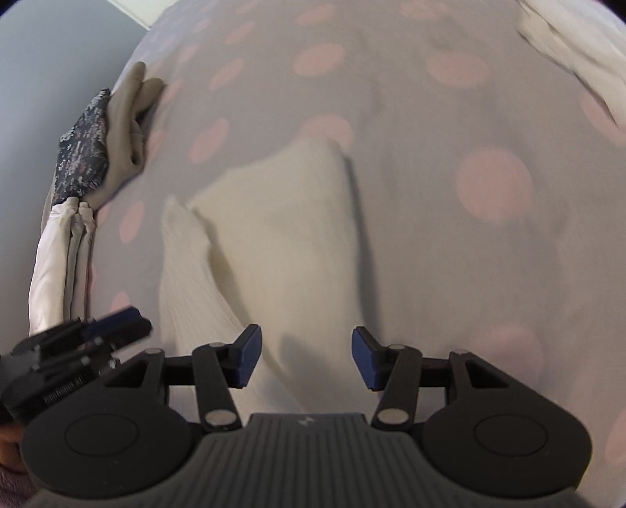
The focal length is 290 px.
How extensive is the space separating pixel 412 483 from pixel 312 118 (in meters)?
0.329

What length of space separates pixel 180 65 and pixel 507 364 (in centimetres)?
77.9

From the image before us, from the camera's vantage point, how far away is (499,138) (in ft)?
0.676

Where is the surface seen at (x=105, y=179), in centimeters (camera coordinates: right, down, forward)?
(-38.1, -15.8, 43.9)

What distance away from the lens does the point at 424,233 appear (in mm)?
222

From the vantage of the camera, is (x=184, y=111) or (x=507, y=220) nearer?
(x=507, y=220)

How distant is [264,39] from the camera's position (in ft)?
1.290

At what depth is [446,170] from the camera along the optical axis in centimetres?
22.4

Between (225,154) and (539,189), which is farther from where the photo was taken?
(225,154)

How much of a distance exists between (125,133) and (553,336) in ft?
2.100

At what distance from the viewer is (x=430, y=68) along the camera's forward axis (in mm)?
250

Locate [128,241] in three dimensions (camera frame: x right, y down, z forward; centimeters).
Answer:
(-29.1, -3.7, 41.0)

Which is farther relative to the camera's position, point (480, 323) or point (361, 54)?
point (361, 54)

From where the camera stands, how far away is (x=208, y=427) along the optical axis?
54mm

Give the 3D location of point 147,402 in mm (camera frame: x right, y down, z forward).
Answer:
(-38, 33, 56)

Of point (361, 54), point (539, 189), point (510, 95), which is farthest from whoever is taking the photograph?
point (361, 54)

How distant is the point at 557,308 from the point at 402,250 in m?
0.140

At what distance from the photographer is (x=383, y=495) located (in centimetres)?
3.6

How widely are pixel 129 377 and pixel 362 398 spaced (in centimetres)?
17.9

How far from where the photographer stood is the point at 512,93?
0.205 meters

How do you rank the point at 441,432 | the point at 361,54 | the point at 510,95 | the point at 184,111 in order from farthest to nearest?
the point at 184,111, the point at 361,54, the point at 510,95, the point at 441,432

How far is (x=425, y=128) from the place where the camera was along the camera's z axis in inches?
9.45

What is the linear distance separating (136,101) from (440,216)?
57.8 centimetres
